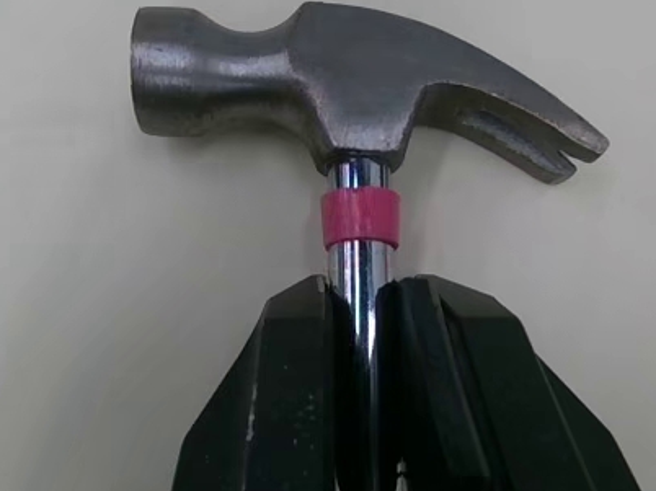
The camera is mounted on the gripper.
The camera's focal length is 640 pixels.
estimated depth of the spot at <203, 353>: 100 mm.
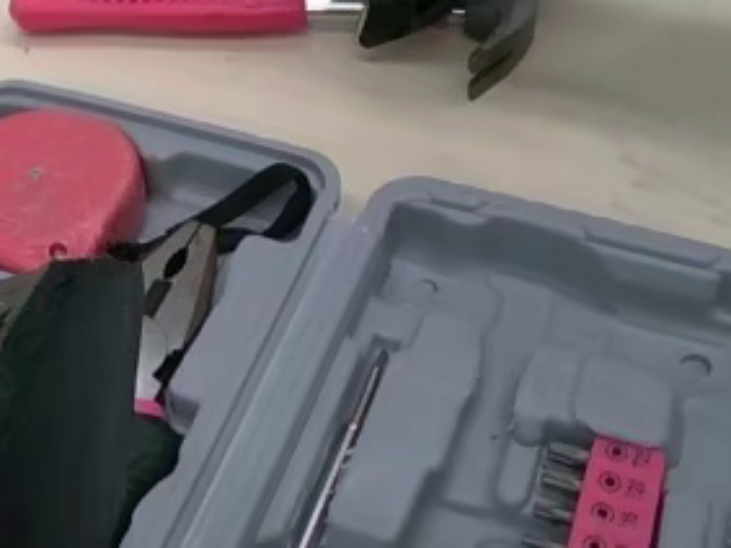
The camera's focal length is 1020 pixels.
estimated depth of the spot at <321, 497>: 218 mm.
